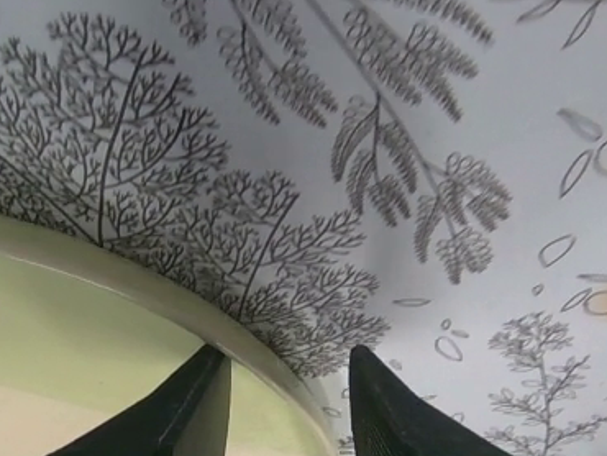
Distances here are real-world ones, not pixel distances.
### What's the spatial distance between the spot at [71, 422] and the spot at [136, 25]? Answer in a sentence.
As the crow flies, the spot at [71, 422] to the spot at [136, 25] is 12.5cm.

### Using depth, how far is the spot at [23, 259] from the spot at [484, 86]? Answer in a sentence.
The vector from the spot at [23, 259] to the spot at [484, 86] has a length of 8.9cm.

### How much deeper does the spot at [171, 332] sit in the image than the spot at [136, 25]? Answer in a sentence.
The spot at [171, 332] sits deeper in the scene than the spot at [136, 25], by 5.1cm.

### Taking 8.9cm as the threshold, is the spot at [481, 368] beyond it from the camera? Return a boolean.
True

